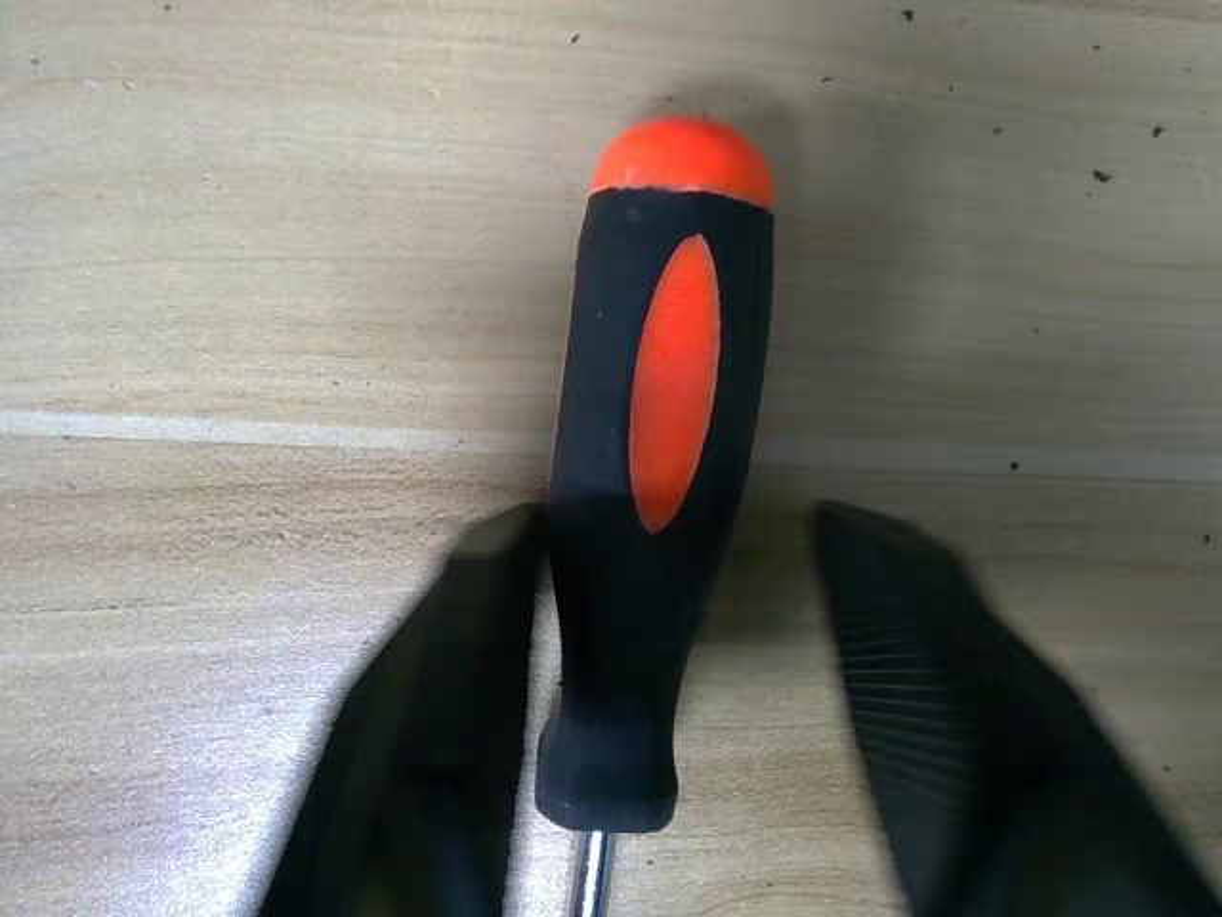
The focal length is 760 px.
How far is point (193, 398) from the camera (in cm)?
10.4
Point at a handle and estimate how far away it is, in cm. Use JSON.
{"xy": [657, 459], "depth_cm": 9.3}
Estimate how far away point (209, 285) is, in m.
0.103
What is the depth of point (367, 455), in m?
0.105
